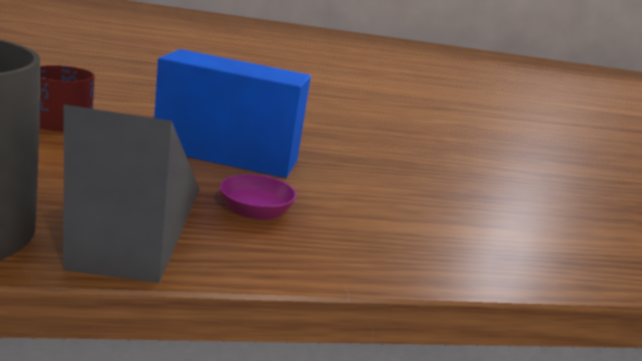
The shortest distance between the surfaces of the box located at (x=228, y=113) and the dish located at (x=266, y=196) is 3.1 centimeters.
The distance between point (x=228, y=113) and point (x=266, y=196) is 7.3 centimeters.
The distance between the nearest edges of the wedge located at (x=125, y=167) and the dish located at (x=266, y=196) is 1.5 centimeters.
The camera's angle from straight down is 68°.
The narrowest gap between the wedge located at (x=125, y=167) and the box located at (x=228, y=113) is 5.0 centimeters.
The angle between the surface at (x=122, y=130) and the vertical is 0°.
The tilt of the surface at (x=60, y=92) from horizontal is 89°.
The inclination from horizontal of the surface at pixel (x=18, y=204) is 87°.
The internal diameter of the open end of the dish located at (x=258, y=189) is 4.8 centimeters.
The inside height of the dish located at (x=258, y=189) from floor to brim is 0.9 centimeters.
